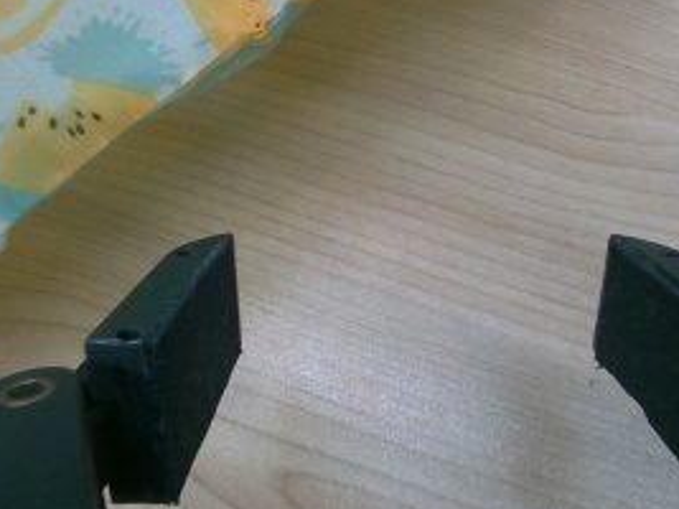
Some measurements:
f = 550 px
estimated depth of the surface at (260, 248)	151 millimetres
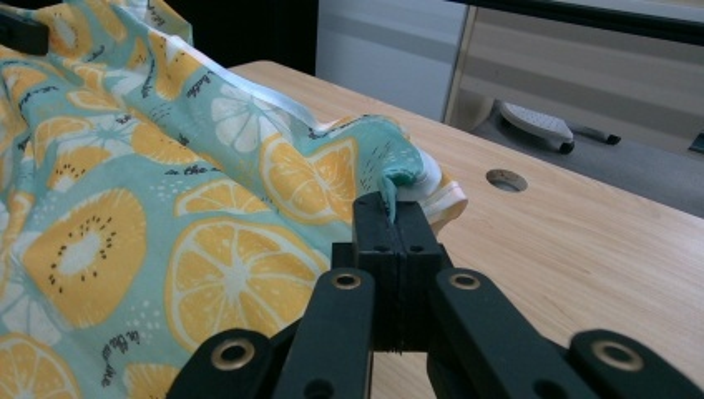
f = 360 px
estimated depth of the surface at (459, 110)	1602 millimetres
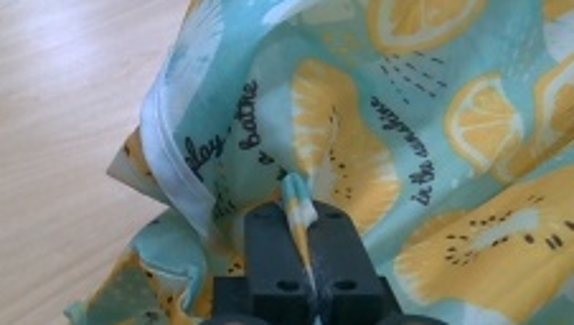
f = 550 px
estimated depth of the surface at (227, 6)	129 millimetres
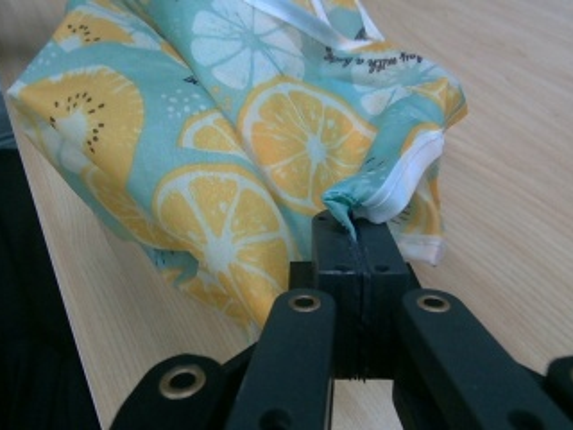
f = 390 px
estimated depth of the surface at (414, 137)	114 millimetres
